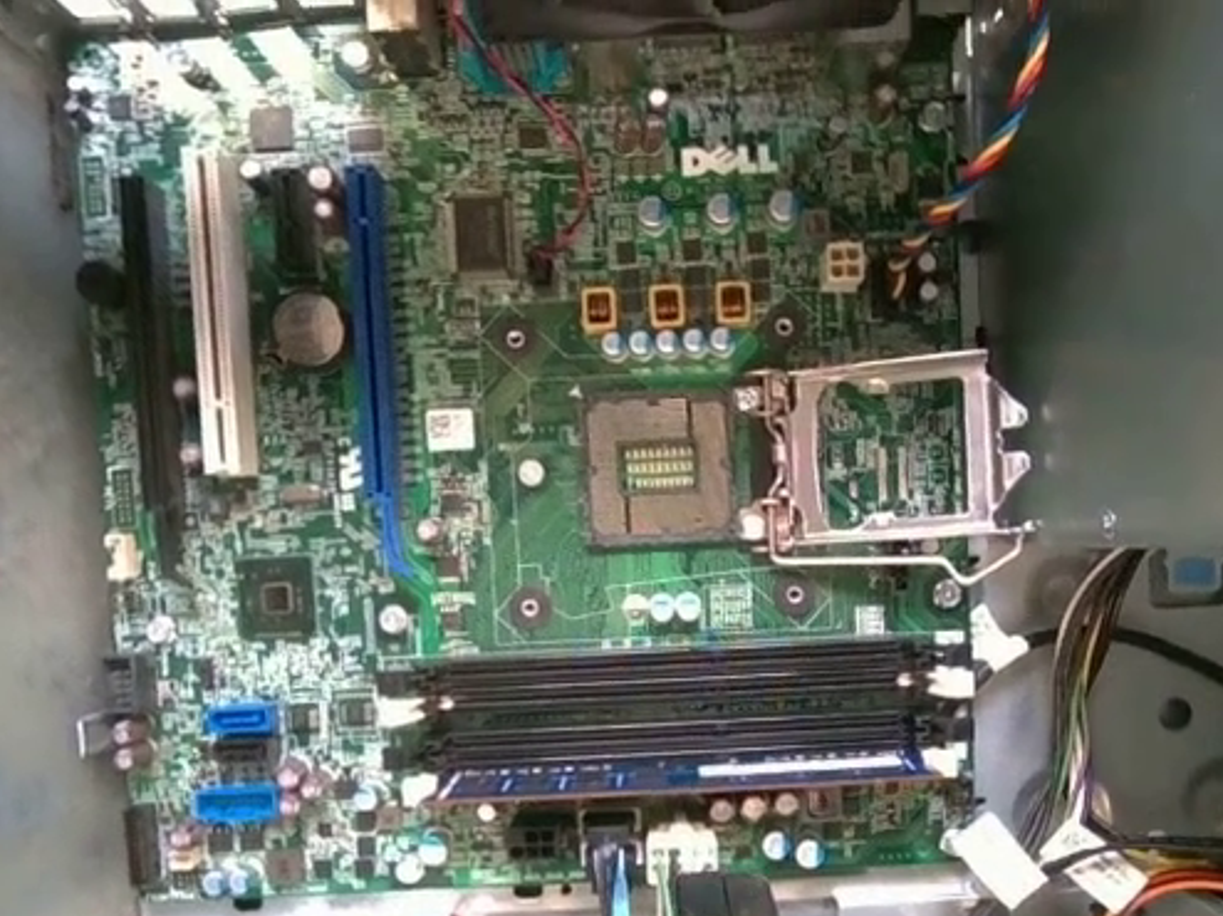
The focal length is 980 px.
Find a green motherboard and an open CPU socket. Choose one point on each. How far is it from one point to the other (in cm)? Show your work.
Green motherboard: at (526, 345), depth: about 27.4 cm
Open CPU socket: at (674, 466), depth: about 27.5 cm
Offset across the image: about 5.4 cm
Depth offset = 27.5 - 27.4 = 0.1 cm
Total distance = sqrt(offset across the image^2 + depth offset^2) = sqrt(5.4^2 + 0.1^2) = 5.4 cm
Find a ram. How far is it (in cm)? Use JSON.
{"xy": [679, 776], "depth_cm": 26.4}
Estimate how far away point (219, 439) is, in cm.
26.1
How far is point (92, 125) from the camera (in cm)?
26.9
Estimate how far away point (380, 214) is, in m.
0.266
